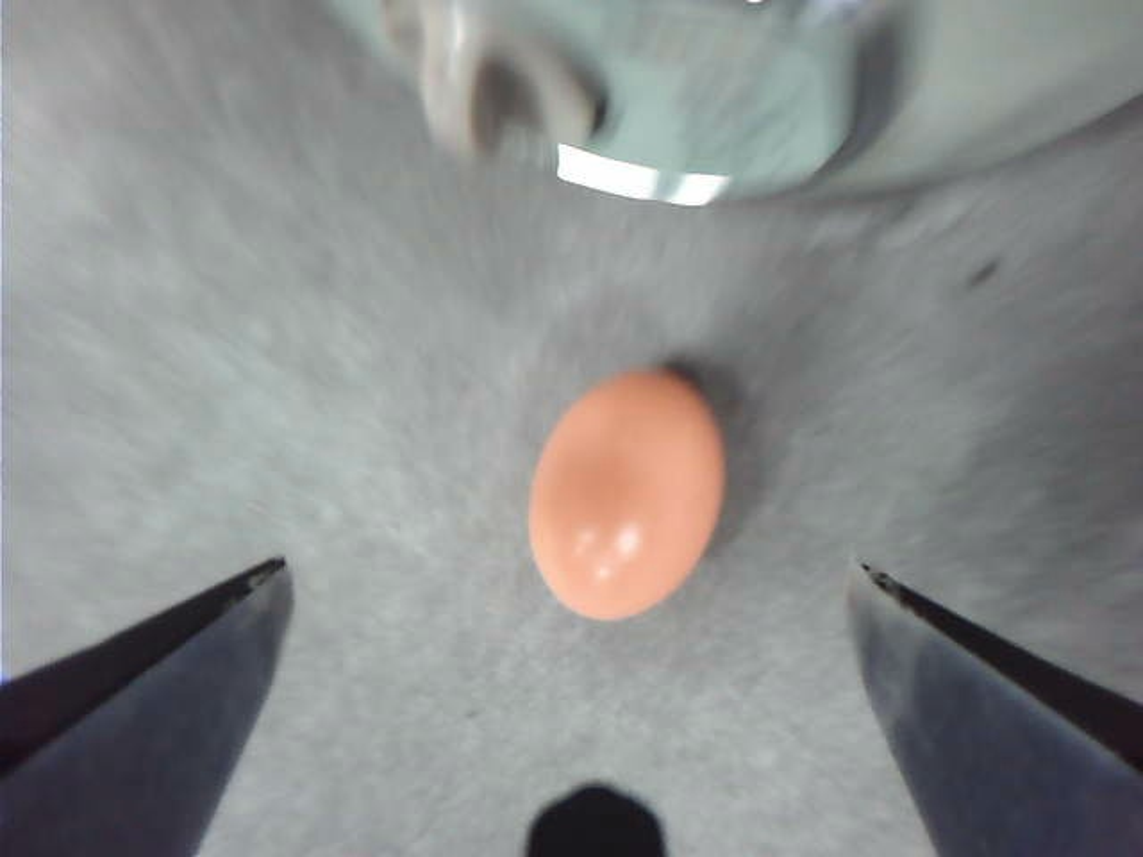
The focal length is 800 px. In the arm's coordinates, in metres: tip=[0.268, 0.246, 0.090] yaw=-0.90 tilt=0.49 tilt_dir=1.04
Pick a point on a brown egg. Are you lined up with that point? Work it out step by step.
Brown egg: pixel (629, 481)
Spot straight below the gripper: (619, 560)
Error right in the picture: about 0.002 m
Error up in the picture: about 0.017 m
Picture right, in the arm's axes = (cos(yaw), sin(yaw)) = (cos(-0.90), sin(-0.90)) = (0.622, -0.783)
Picture up, in the arm's axes = (-sin(yaw), cos(yaw)) = (0.783, 0.622)
Move = error right * picture right + error up * picture up = 0.002 * (0.622, -0.783) + 0.017 * (0.783, 0.622) = (0.015, 0.009) m
Target = tip + move = (0.268, 0.246) + (0.015, 0.009) = (0.283, 0.255) m
Length of the move = sqrt(0.015^2 + 0.009^2) = 0.017 m
Lined up (within 0.02 m)? 0.017 < 0.02, so yes
